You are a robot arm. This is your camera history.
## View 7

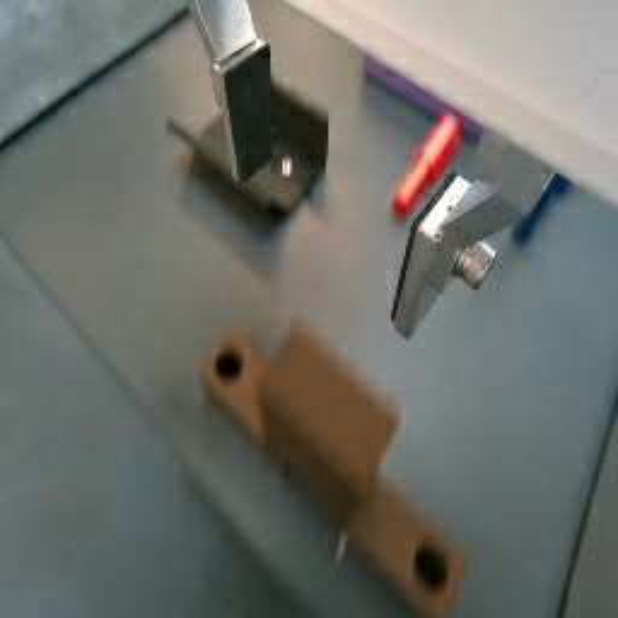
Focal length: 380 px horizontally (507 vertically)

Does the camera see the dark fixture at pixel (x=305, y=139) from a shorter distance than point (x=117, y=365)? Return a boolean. false
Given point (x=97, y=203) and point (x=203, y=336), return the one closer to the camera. That would be point (x=203, y=336).
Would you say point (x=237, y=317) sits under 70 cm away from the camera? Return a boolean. true
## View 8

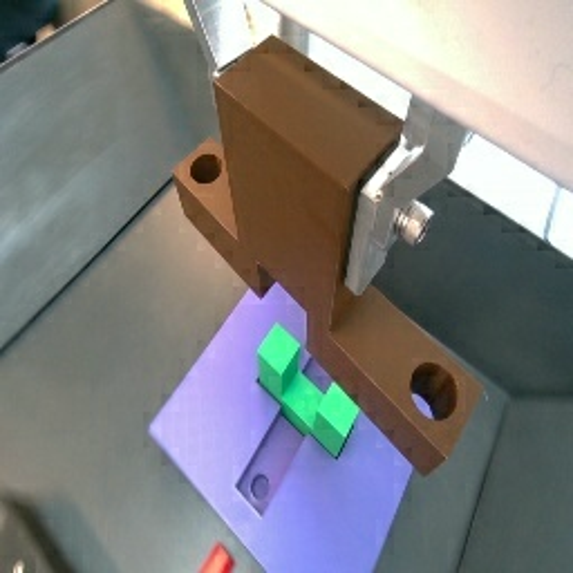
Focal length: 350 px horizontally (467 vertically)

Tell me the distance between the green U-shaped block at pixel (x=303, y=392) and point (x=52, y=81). The distance is about 49.0 cm.
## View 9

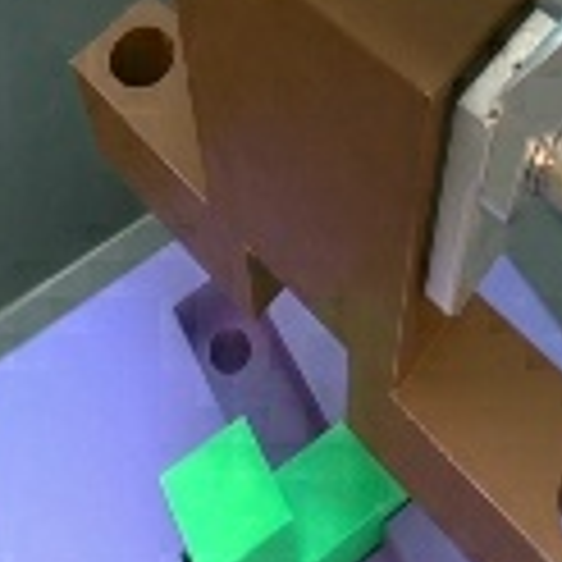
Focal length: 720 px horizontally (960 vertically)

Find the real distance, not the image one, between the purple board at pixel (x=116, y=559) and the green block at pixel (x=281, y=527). It's about 8.2 cm.
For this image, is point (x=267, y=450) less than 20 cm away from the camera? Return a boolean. false
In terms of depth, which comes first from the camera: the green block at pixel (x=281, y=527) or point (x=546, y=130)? Going with point (x=546, y=130).
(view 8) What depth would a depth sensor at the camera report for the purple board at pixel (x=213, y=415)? 35.9 cm, roughly.
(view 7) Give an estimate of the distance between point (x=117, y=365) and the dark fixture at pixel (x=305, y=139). They're about 21.9 cm apart.
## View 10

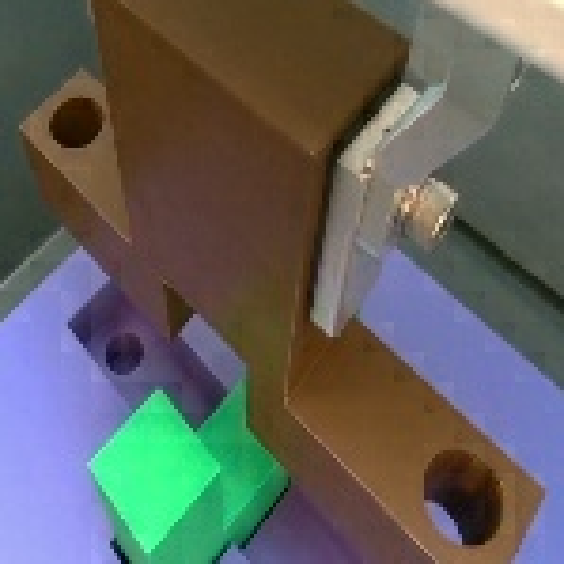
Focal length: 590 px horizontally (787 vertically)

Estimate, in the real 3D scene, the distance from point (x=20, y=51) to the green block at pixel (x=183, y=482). ~21.7 cm
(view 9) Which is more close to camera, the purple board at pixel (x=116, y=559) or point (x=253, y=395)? The purple board at pixel (x=116, y=559) is the nearer one.
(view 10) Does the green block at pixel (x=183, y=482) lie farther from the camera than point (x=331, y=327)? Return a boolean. true
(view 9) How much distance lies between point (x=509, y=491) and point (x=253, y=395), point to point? It comes to 17.3 cm.
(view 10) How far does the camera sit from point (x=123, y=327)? The depth is 28.4 cm.
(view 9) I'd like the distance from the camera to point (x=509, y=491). It's 14.7 cm away.
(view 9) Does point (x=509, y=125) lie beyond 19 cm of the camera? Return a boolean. false
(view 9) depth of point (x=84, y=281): Roughly 37.7 cm.
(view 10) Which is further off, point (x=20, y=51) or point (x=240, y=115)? Point (x=20, y=51) lies farther out.
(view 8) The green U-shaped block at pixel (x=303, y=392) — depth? 35.9 cm or so.
